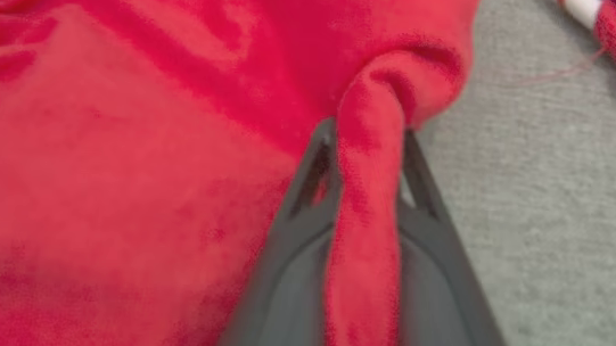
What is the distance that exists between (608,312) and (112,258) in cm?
9.3

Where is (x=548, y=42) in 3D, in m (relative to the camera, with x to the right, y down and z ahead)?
(0.063, -0.034, 0.139)

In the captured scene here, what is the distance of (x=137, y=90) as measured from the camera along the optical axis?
0.416ft

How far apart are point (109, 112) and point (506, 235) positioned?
87 millimetres

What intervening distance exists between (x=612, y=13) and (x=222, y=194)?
10.3 centimetres

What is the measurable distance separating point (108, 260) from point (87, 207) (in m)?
0.012

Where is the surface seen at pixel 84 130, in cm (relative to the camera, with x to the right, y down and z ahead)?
(-4.6, -0.9, 12.1)

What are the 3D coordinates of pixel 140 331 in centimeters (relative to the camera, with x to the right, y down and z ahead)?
(-2.7, 2.6, 10.0)

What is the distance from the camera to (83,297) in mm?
104

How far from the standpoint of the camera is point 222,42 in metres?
0.129

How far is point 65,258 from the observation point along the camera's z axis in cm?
10.7

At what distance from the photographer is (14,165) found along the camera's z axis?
0.383 feet

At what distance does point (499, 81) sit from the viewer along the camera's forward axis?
13.2cm

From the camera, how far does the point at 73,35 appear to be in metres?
0.131

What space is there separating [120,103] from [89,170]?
0.65 inches

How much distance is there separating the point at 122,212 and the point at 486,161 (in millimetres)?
75

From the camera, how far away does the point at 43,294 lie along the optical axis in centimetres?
10.5

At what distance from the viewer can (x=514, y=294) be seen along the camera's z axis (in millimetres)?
107
